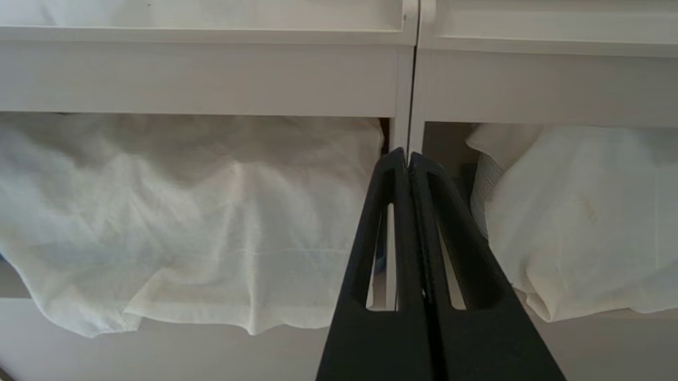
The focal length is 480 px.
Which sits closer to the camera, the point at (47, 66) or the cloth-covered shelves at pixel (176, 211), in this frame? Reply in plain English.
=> The point at (47, 66), I think.
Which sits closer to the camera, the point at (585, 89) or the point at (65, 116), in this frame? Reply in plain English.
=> The point at (585, 89), I think.
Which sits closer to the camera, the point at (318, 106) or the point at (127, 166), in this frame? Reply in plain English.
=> The point at (318, 106), I think.
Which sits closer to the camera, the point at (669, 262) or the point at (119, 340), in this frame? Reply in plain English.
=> The point at (669, 262), I think.
